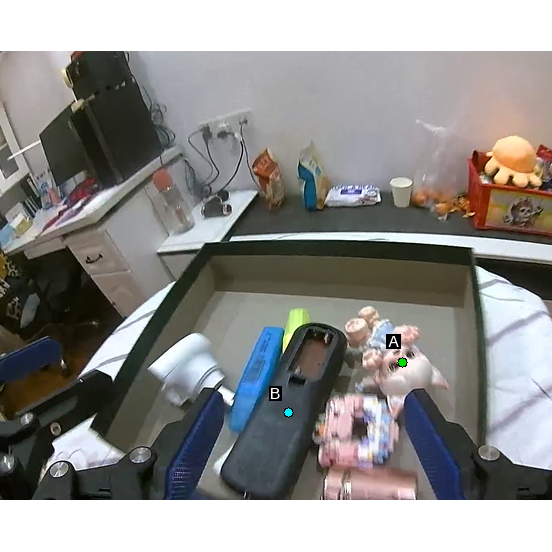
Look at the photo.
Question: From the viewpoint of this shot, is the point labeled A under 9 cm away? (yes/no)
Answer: No

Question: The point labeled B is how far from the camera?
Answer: Maybe 18.6 cm.

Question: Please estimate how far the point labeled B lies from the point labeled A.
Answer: My estimate is 8.3 cm.

